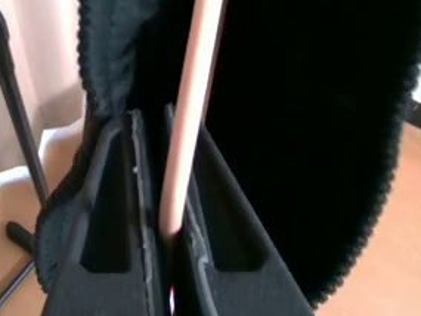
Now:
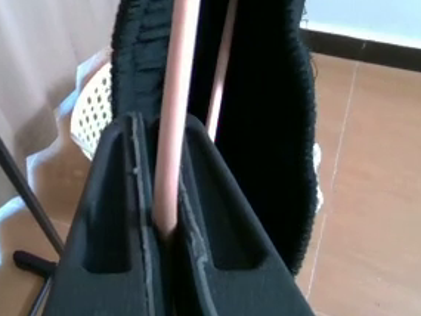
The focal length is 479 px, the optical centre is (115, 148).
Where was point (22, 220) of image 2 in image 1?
[23, 191]
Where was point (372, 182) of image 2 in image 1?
[385, 249]
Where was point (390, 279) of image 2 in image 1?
out of view
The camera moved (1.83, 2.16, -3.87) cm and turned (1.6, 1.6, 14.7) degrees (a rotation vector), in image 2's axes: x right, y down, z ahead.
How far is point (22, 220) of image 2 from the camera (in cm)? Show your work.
In image 1: (23, 191)
Lens distortion: small
With the camera's turn undone = (23, 191) rotated by (-1.6, -1.6, -14.7) degrees = (25, 229)
Parallax in y = 229 - 220 = 9 px, too small to triangulate
Depth ~ 137.3 cm
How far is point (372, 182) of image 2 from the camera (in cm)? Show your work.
In image 1: (385, 249)
Lens distortion: small
With the camera's turn undone = (385, 249) rotated by (-1.6, -1.6, -14.7) degrees = (387, 192)
Parallax in x = 387 - 372 = 15 px
Pixels from centre = 387 - 115 = 272 px
Depth = (focal length * move right - pixels from centre * move ahead) / parallax = (479 * 1.83 - 272 * (-3.87)) / 15 = (876.57 - (-1052.64)) / 15 = 1929.21 / 15 = 128.6 cm
